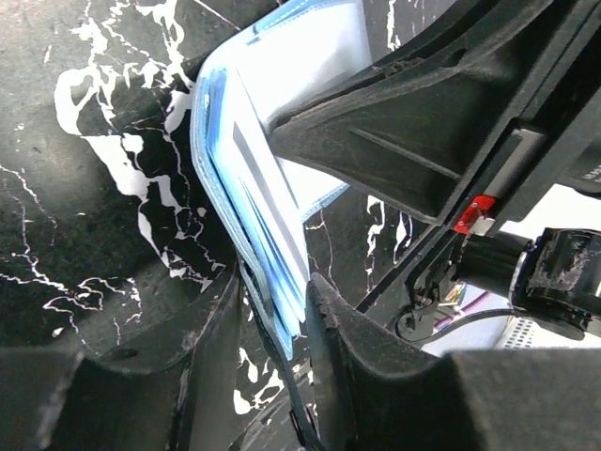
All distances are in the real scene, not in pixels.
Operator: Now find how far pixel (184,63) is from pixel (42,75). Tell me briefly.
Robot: Best guess: 50 mm.
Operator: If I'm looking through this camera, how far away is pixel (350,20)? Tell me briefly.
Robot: Looks like 214 mm.
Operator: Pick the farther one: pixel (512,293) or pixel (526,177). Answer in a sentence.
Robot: Pixel (512,293) is deeper.
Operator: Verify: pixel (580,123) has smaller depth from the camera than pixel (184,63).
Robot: Yes.
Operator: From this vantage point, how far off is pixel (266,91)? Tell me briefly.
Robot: Close to 182 mm.
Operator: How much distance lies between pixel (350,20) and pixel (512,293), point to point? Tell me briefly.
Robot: Around 289 mm, point to point.
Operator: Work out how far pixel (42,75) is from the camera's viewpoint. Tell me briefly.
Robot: Depth: 118 mm.
